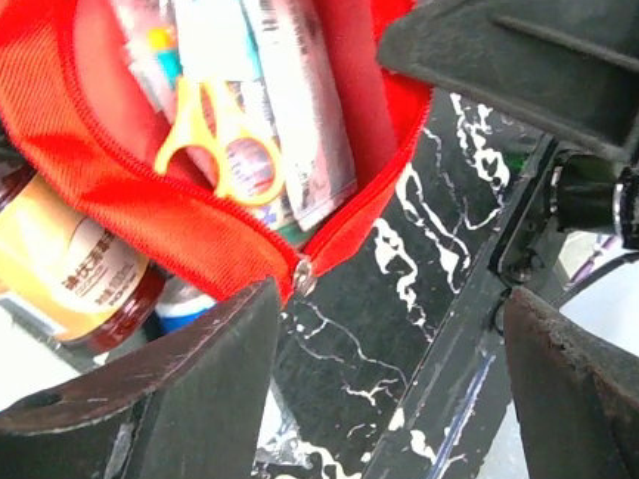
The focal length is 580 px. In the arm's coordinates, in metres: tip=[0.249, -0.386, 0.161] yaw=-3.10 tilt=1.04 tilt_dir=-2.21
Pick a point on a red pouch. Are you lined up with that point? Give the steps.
Red pouch: pixel (70, 100)
Spot straight below the gripper: (290, 271)
Gap right in the picture ≈ -0.046 m
Gap up in the picture ≈ 0.051 m
Picture right, in the arm's axes = (cos(yaw), sin(yaw)) = (cos(-3.10), sin(-3.10)) = (-0.999, -0.042)
Picture up, in the arm's axes = (-sin(yaw), cos(yaw)) = (0.042, -0.999)
Move = gap right · picture right + gap up · picture up = -0.046 · (-0.999, -0.042) + 0.051 · (0.042, -0.999) = (0.048, -0.049) m
New position = tip + move = (0.249, -0.386) + (0.048, -0.049) = (0.297, -0.435) m
Distance to move = √(0.048² + (-0.049)²) = 0.069 m
Lined up (within 0.02 m)? 0.069 ≥ 0.02, so no
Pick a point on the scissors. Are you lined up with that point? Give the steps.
Scissors: pixel (191, 130)
Spot straight below the gripper: (290, 271)
Gap right in the picture ≈ -0.008 m
Gap up in the picture ≈ 0.043 m
Picture right, in the arm's axes = (cos(yaw), sin(yaw)) = (cos(-3.10), sin(-3.10)) = (-0.999, -0.042)
Picture up, in the arm's axes = (-sin(yaw), cos(yaw)) = (0.042, -0.999)
Move = gap right · picture right + gap up · picture up = -0.008 · (-0.999, -0.042) + 0.043 · (0.042, -0.999) = (0.010, -0.043) m
New position = tip + move = (0.249, -0.386) + (0.010, -0.043) = (0.259, -0.429) m
Distance to move = √(0.010² + (-0.043)²) = 0.044 m
Lined up (within 0.02 m)? 0.044 ≥ 0.02, so no
